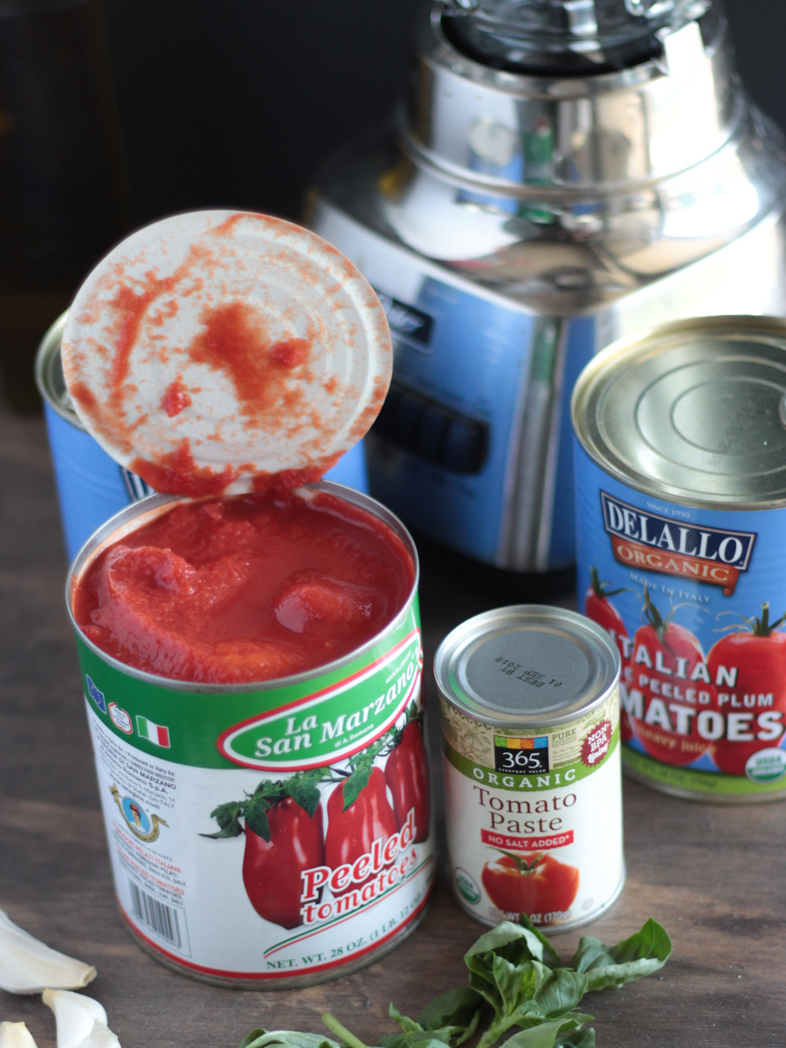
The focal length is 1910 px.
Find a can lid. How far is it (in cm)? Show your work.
Position in the image: (225, 352)
Edge pixels: (65, 349), (389, 355)
Span in pixels = sqrt((389 - 65)**2 + (355 - 349)**2) = 324 px
Physical span ~ 9.4 cm
Distance from the camera = focal length * physical span / span in pixels = 1910 * 9.4 / 324 = 55.4 cm
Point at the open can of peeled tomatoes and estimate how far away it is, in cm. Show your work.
Position in the image: (246, 610)
Edge pixels: (210, 211), (283, 982)
Span in pixels = sqrt((283 - 210)**2 + (982 - 211)**2) = 774 px
Physical span ~ 22.2 cm
Distance from the camera = focal length * physical span / span in pixels = 1910 * 22.2 / 774 = 54.8 cm
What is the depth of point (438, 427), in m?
0.662
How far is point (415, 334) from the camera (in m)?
0.660
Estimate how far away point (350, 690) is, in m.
0.518
